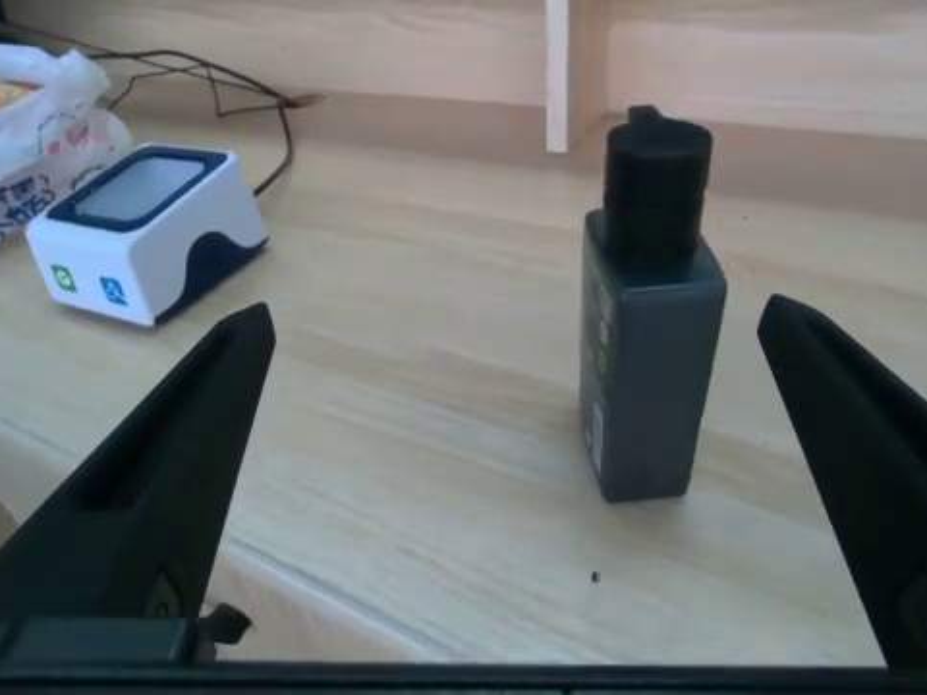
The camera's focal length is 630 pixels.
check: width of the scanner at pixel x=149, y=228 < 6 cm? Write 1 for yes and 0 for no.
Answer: 0
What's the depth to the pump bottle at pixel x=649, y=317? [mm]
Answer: 199 mm
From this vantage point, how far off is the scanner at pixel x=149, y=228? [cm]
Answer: 37 cm
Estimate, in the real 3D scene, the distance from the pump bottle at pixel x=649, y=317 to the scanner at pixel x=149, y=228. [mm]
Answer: 303 mm
